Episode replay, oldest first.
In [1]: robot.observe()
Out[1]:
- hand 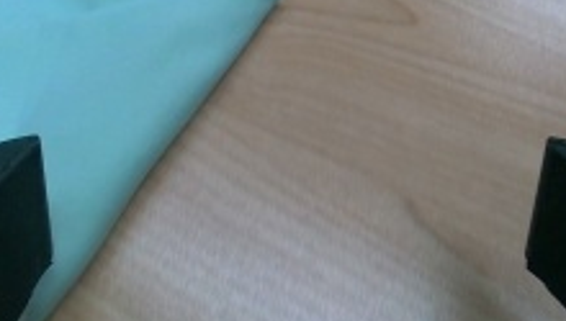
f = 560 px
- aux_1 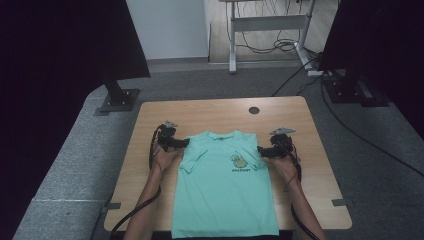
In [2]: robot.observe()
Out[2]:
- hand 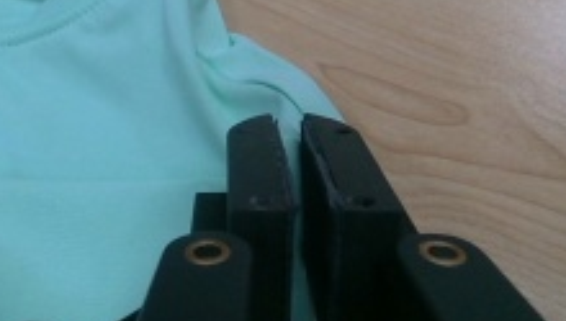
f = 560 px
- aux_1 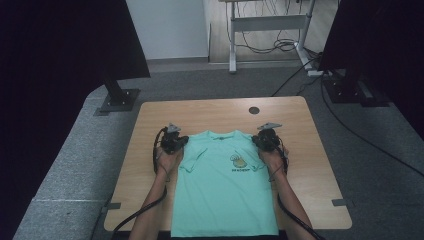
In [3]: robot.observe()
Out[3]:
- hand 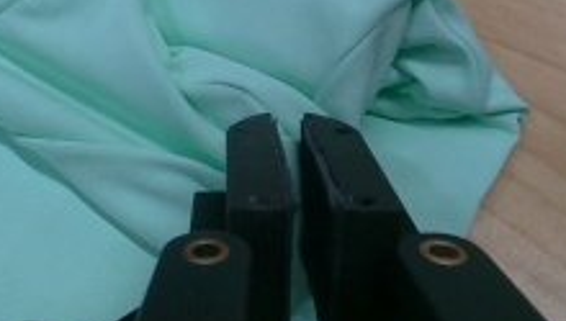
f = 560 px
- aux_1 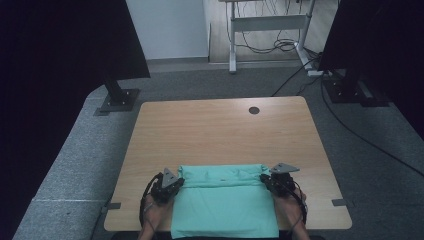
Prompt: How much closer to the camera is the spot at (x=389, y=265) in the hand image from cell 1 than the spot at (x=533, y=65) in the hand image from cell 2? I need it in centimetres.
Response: 2.4

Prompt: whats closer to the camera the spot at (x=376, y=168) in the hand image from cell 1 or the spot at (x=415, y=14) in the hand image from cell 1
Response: spot at (x=376, y=168) in the hand image from cell 1

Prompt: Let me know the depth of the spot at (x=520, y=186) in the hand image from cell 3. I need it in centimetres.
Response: 12.1

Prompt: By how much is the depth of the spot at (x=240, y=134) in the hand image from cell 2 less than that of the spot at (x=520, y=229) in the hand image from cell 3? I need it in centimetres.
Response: 2.4

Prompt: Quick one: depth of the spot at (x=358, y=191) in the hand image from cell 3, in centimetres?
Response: 7.8

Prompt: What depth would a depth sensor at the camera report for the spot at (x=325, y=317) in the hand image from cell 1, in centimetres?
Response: 11.0

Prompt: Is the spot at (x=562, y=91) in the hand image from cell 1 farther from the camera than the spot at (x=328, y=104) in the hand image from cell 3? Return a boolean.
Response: True

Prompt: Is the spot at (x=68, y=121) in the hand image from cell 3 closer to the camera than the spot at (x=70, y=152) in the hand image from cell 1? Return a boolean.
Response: True

